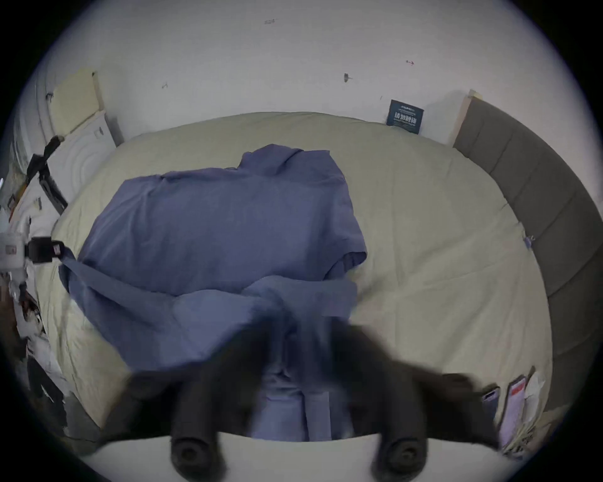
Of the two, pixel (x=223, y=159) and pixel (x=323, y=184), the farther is pixel (x=223, y=159).
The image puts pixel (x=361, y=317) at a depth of 18 centimeters.
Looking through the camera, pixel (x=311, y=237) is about 22 centimeters away.
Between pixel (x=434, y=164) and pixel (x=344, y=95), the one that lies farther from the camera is pixel (x=344, y=95).
